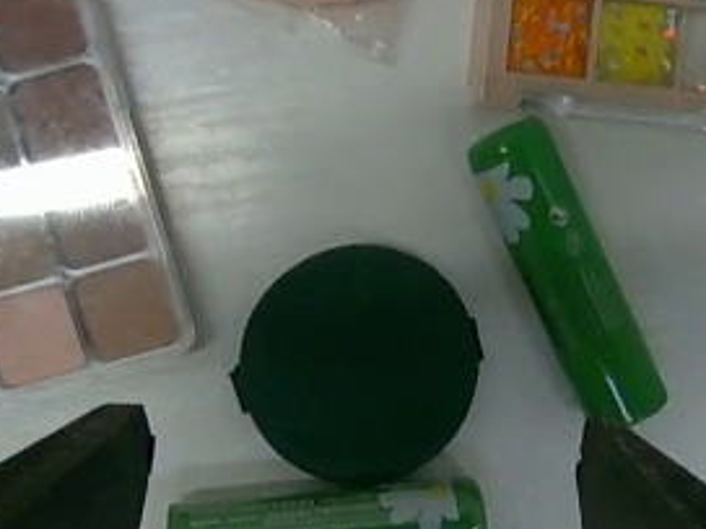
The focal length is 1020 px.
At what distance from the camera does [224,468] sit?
8.88 inches

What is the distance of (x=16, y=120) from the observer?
0.703ft

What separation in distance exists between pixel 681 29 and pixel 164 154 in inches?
4.46

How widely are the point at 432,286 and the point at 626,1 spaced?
73 mm

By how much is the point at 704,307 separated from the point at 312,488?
0.097 m

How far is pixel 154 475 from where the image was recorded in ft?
0.739

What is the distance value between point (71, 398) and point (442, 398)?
8.1 centimetres

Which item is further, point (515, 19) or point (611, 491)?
point (515, 19)

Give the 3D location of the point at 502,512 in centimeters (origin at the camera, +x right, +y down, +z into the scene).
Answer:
(3.4, 5.7, 22.9)

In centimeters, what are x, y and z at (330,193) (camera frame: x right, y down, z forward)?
(-0.5, -1.5, 22.1)

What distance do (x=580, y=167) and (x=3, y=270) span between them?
125 millimetres

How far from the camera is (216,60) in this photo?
0.715ft

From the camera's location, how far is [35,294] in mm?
216

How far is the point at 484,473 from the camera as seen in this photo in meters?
0.228

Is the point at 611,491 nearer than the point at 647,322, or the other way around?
the point at 611,491

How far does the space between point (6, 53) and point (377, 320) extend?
94 mm

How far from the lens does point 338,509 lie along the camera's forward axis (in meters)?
0.215

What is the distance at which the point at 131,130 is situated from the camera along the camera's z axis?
0.216 m

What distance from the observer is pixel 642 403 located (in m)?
0.213

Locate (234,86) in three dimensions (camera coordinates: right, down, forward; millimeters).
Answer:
(-25, -37, 218)

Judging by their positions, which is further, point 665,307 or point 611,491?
point 665,307
